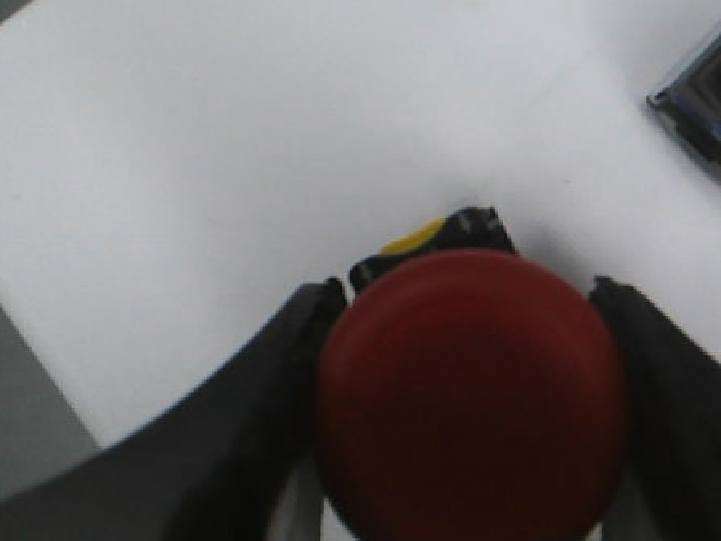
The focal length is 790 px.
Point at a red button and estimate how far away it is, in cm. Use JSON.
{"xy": [472, 402], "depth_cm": 9.7}
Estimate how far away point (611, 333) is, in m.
0.10
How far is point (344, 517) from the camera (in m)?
0.10
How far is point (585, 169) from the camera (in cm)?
17.7
